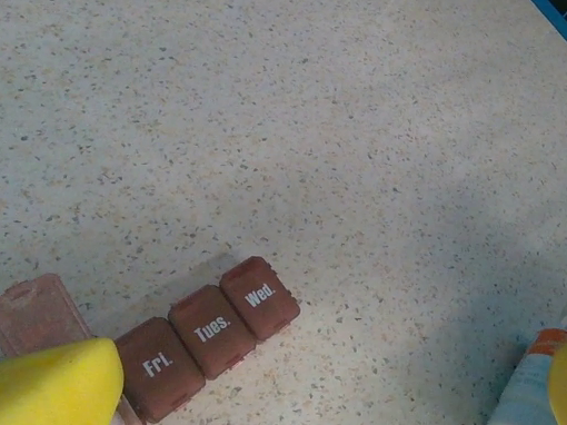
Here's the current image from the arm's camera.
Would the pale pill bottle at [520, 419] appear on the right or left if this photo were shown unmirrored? right
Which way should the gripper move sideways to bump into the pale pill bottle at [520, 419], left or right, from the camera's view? right
